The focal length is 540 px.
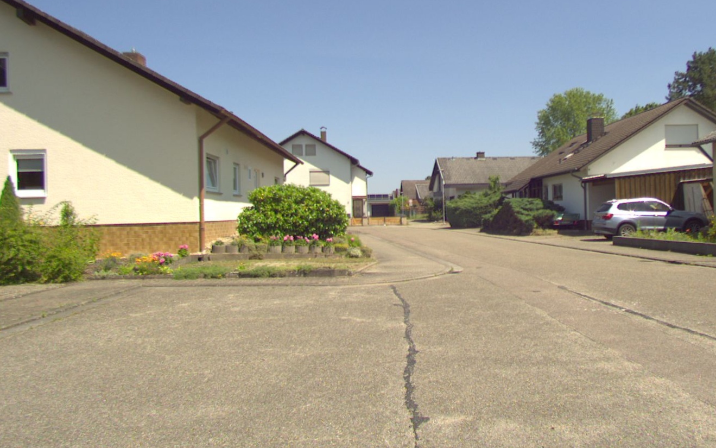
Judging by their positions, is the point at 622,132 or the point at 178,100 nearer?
the point at 178,100

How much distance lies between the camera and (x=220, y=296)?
10.4 meters

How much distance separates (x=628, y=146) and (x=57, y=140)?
1001 inches

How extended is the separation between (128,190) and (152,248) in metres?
1.70

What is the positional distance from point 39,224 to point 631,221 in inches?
776

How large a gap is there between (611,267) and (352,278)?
6.18 metres

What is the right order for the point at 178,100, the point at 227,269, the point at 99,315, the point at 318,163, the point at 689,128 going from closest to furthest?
the point at 99,315
the point at 227,269
the point at 178,100
the point at 689,128
the point at 318,163

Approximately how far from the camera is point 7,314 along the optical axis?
873cm

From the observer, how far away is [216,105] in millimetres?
15010

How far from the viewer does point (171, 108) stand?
51.8ft

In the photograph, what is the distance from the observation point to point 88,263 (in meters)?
13.3

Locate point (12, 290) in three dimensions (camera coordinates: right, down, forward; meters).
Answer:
(-6.74, 1.25, 11.47)

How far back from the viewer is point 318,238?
16.7 meters

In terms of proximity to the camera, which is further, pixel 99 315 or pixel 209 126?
pixel 209 126

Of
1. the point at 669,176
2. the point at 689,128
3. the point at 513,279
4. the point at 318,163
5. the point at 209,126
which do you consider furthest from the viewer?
the point at 318,163

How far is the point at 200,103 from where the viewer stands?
15192 millimetres

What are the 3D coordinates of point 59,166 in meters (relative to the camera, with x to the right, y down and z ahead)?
(-8.21, -1.58, 15.95)

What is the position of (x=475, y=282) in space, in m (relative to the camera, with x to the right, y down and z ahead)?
(2.44, 1.18, 11.07)

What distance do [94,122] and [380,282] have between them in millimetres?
9648

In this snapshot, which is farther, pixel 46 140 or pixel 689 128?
pixel 689 128

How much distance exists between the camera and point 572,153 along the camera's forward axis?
112ft

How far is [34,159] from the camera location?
52.8ft

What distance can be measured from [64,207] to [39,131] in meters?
2.15
